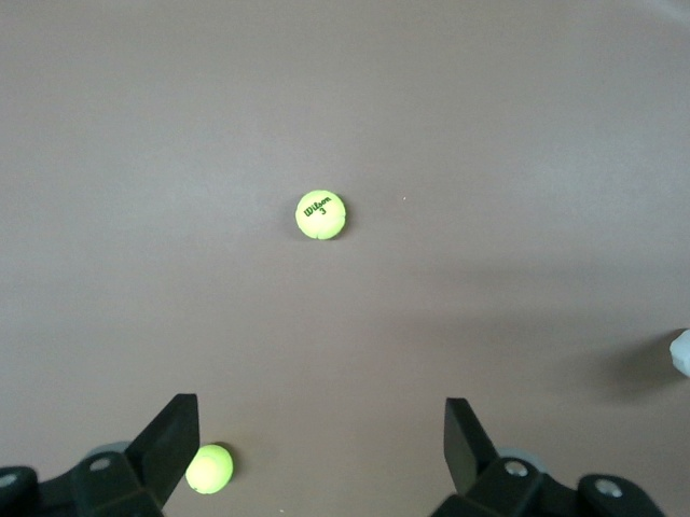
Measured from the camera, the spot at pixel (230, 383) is 65.0 centimetres away.
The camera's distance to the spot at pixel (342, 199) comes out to 61.5 centimetres.
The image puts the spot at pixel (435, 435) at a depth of 64.4 centimetres.
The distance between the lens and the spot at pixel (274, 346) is 64.1 centimetres.
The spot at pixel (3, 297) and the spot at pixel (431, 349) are 67.1 centimetres apart.
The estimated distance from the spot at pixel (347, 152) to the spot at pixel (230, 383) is 39.7 centimetres.
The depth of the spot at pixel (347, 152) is 60.8 centimetres.
